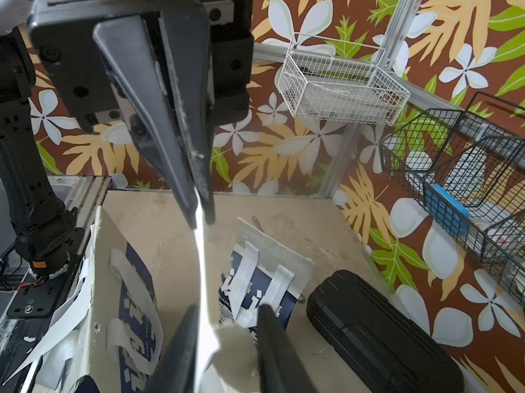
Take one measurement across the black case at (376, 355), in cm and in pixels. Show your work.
Actual span ≈ 14.5 cm
Opposite edges: (357, 374), (412, 321)
Span in pixels = √((412 - 357)² + (374 - 321)²) = 76 px
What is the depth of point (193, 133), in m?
0.10
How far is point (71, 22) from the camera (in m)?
0.11
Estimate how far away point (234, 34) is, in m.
0.15
